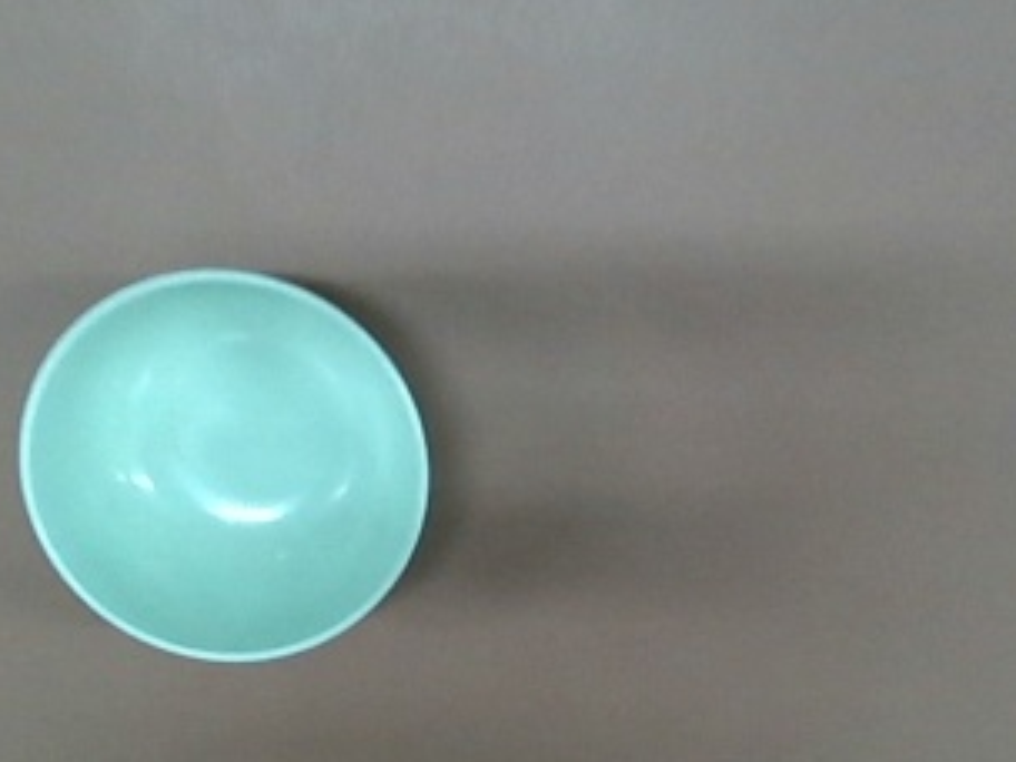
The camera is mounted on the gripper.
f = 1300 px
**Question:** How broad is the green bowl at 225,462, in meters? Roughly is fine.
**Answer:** approx. 0.14 meters

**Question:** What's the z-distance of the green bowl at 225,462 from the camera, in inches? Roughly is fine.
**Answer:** approx. 19 inches

